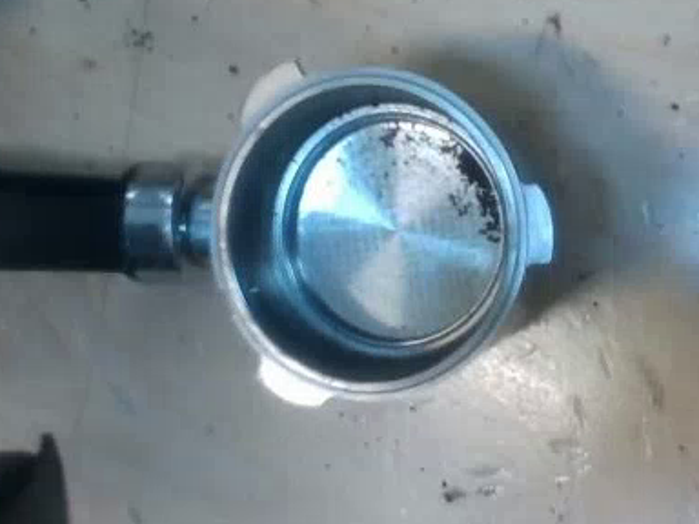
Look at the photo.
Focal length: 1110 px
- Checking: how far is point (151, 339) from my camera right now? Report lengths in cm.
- 26.6 centimeters.
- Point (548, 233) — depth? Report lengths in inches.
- 7.8 inches.
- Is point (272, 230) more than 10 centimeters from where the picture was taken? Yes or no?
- Yes.
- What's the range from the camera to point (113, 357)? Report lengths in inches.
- 10.7 inches.
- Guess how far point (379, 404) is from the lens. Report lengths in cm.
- 24.2 centimeters.
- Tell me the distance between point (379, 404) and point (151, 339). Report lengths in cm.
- 5.9 centimeters.
